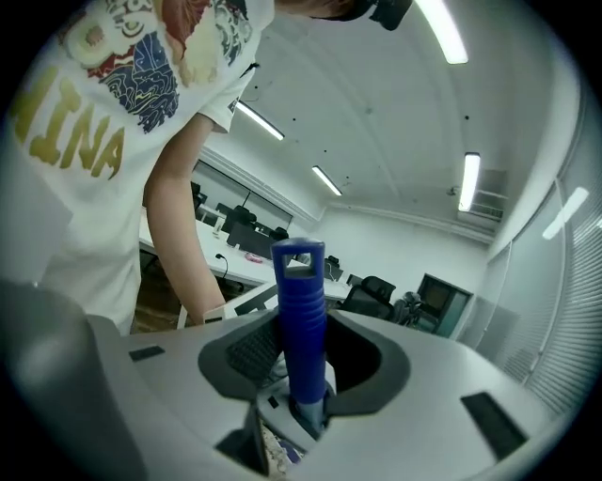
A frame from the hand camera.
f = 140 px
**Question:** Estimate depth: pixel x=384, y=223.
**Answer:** I'd say 3.73 m.

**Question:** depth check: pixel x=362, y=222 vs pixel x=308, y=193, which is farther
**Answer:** Pixel x=308, y=193 is more distant.

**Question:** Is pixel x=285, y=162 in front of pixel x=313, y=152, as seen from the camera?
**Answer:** no

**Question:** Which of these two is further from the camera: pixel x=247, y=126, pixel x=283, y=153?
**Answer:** My answer is pixel x=283, y=153.

